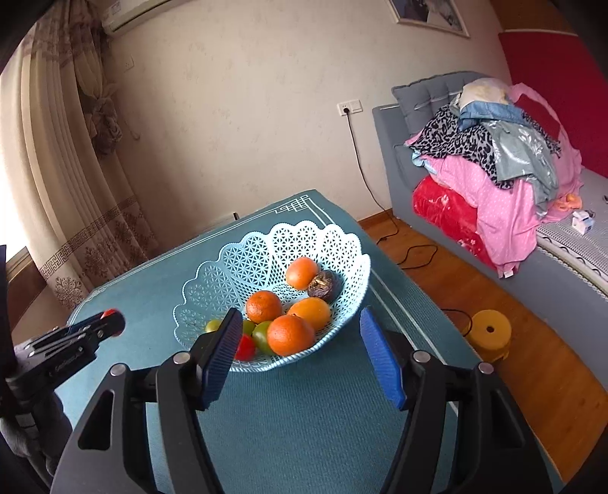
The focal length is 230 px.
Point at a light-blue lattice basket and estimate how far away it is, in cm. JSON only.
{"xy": [247, 266], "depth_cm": 32.1}
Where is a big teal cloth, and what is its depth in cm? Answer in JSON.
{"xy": [313, 424], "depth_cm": 15.0}
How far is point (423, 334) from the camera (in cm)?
18.8
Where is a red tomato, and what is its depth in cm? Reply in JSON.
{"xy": [246, 350], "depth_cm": 19.4}
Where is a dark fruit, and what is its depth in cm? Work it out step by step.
Position in the image: (326, 287)
Edges: (311, 280), (340, 290)
Apparent size = sqrt((340 - 311)^2 + (290 - 280)^2) = 31 px
True size: about 3.3 cm
Depth = focal length * true size / apparent size = 230 * 3.3 / 31 = 24.5 cm
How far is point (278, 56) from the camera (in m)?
1.10
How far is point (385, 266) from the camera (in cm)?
28.1
